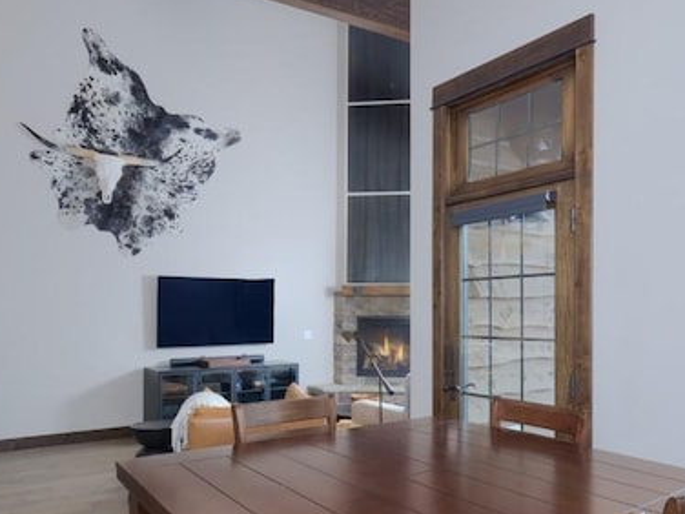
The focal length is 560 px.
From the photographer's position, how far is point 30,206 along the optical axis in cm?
555

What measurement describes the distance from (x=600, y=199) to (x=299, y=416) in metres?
1.58

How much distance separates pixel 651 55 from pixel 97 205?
5.20 meters

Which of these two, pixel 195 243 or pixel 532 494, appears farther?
pixel 195 243

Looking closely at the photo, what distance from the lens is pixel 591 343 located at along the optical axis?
2.44m

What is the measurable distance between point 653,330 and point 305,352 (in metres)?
5.22

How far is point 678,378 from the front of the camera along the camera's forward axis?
2134 millimetres

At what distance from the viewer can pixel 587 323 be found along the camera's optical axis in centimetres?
245

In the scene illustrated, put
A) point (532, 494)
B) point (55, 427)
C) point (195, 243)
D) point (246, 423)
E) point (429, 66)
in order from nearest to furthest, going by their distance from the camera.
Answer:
1. point (532, 494)
2. point (246, 423)
3. point (429, 66)
4. point (55, 427)
5. point (195, 243)

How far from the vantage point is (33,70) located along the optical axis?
5.63 metres

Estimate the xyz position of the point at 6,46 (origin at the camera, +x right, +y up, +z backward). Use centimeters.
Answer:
(-317, 197, -552)

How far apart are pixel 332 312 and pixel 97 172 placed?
3206 mm

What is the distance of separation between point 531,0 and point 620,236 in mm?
1283

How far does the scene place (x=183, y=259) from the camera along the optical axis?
6.35 m

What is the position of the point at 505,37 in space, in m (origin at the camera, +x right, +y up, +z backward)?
(0.84, 1.12, -2.98)

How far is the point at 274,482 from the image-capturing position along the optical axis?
1.52 metres

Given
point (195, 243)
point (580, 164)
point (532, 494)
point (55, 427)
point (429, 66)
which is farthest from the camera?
point (195, 243)

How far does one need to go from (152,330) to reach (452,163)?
4.10 meters

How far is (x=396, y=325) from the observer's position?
7.13m

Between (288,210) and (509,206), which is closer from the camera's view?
(509,206)

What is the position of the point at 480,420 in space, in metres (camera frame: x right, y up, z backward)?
(0.77, -0.91, -3.08)

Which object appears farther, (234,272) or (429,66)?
(234,272)

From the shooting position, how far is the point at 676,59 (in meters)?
2.21
